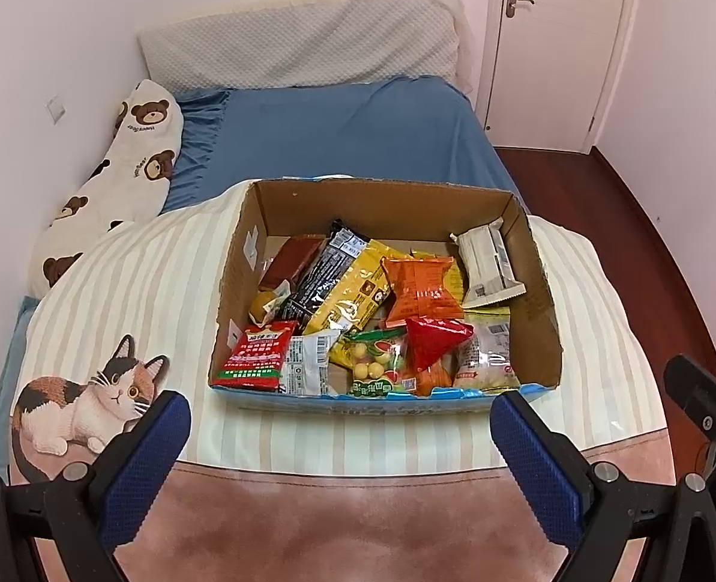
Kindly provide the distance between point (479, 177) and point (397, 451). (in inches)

about 41.4in

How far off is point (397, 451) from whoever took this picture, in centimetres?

about 37.7cm

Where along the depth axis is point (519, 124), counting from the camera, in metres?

about 2.118m

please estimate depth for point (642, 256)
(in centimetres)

about 163.6cm

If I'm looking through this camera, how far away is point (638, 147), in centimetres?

about 170.9cm

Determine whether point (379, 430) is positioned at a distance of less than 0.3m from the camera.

no

